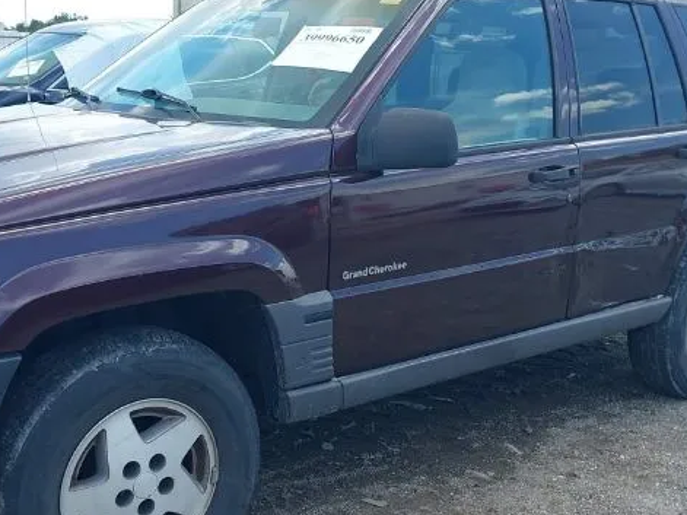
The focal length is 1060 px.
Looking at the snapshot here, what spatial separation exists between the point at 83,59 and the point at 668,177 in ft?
18.0

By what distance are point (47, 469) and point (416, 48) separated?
190 cm

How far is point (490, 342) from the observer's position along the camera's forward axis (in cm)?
409

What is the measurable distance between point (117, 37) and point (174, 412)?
6531 mm

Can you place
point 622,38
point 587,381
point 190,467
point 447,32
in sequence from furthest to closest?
1. point 587,381
2. point 622,38
3. point 447,32
4. point 190,467

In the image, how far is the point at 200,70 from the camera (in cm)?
408

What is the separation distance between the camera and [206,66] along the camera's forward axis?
4087 millimetres

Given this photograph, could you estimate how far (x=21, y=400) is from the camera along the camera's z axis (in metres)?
2.89

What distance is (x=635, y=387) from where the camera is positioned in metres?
5.43

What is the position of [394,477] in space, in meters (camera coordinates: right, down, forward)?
(0.20, 0.88, 4.24)

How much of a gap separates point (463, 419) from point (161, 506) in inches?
82.1

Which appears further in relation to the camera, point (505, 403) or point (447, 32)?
point (505, 403)

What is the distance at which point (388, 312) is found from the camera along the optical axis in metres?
3.65

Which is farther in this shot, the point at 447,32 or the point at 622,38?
the point at 622,38

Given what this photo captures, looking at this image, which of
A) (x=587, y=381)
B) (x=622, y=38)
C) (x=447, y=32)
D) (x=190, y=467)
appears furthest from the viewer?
(x=587, y=381)

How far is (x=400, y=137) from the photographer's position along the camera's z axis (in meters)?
3.38

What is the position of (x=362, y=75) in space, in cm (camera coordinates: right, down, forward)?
(6, -62, 363)

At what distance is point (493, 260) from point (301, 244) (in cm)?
94

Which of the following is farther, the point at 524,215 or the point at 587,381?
the point at 587,381

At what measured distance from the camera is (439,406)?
505 centimetres

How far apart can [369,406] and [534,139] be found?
5.04 feet

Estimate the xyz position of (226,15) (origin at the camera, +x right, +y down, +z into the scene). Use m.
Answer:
(-0.49, -1.01, 4.41)

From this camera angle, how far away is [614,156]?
14.6 feet
